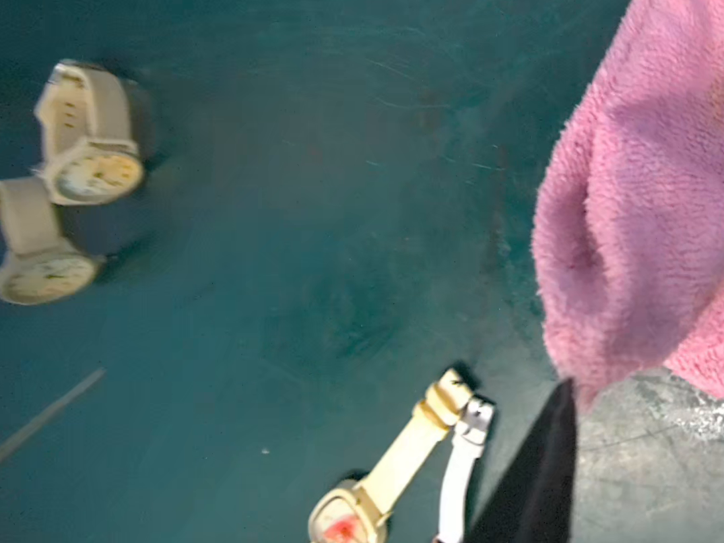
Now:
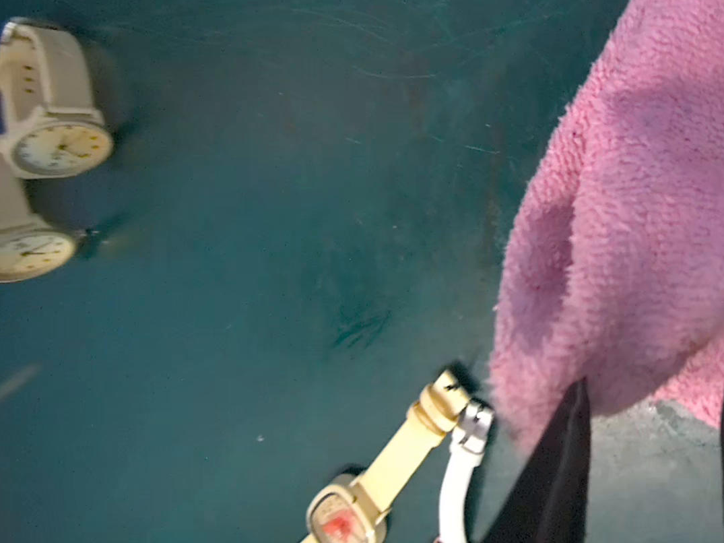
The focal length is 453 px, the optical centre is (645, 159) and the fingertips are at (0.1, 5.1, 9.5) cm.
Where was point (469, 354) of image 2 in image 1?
[472, 353]
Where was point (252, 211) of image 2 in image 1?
[273, 230]
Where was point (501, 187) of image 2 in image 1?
[505, 200]
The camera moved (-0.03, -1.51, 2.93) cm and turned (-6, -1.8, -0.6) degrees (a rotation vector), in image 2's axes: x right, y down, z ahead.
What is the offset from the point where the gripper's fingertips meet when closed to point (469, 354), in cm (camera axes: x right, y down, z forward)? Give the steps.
Match in image 1: (472, 353)
Lens distortion: small
With the camera's turn undone = (472, 353) rotated by (6, 1.8, 0.6) degrees = (493, 296)
Parallax in y = 296 - 354 = -58 px
Pixels from centre = 296 - 159 = 137 px
Depth = (focal length * move down - pixels from centre * move ahead) / parallax = (453 * (-1.51) - 137 * 2.93) / (-58) = (-684.03 - 401.41) / (-58) = -1085.44 / (-58) = 18.7 cm
Right of the camera ~ -7.2 cm
Down from the camera ~ 7.5 cm
From the fingertips = (right, down, depth) - fingertips = (-7.2, 7.5, 18.7) - (0.1, 5.1, 9.5) = (-7.3, 2.4, 9.2) cm
Would closing now pinch that exact spot? no
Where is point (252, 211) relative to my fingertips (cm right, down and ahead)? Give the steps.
Match in image 1: (273, 230)
Lens distortion: small
With the camera's turn undone = (273, 230) rotated by (6, 1.8, 0.6) degrees = (299, 177)
Parallax in x = 299 - 252 = 47 px
Pixels from centre = 299 - 645 = -346 px
Depth = (focal length * move right - pixels from centre * move ahead) / parallax = (453 * (-0.03) - (-346) * 2.93) / 47 = (-13.59 - (-1013.78)) / 47 = 1000.19 / 47 = 21.3 cm
Right of the camera = (x - centre x) * depth / focal length = (252 - 645) * 21.3 / 453 = -18.5 cm
Down from the camera = (y - centre y) * depth / focal length = (211 - 159) * 21.3 / 453 = 2.4 cm
From the fingertips = (right, down, depth) - fingertips = (-18.5, 2.4, 21.3) - (0.1, 5.1, 9.5) = (-18.6, -2.7, 11.8) cm
Would closing now pinch that exact spot? no
